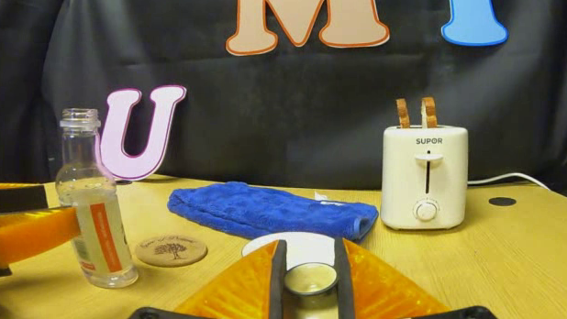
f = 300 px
nearer item, the towel at [272, 211] vs the bottle at [97, 218]:
The bottle
farther of the surface at [245, 78] and the surface at [199, 254]:
The surface at [245, 78]
viewer distance to the round coaster at [171, 249]:
14.8 inches
depth of the surface at [159, 45]:
30.3 inches
farther of the surface at [420, 307] and the surface at [152, 87]:
The surface at [152, 87]
closer one (the surface at [279, 268], the surface at [394, 258]):
The surface at [279, 268]
